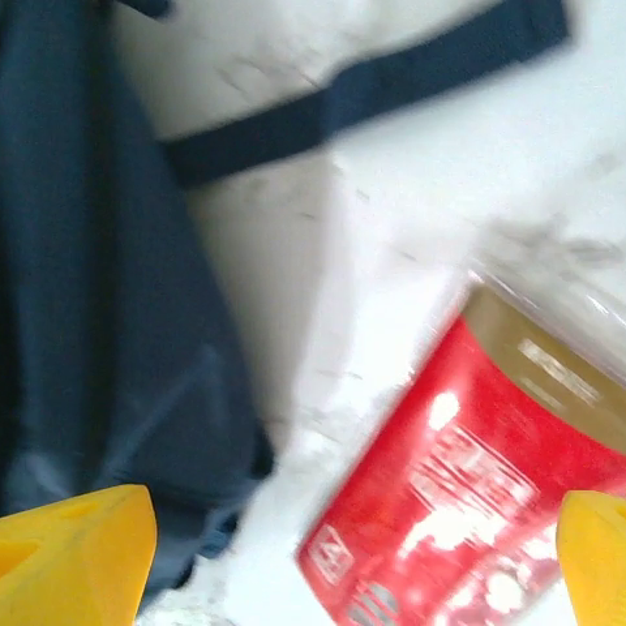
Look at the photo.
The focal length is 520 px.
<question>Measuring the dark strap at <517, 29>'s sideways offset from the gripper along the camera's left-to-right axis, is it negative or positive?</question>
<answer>Positive.</answer>
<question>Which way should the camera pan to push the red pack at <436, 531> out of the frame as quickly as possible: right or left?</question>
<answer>Left.</answer>
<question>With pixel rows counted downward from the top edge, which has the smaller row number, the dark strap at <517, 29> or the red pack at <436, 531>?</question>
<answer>The dark strap.</answer>
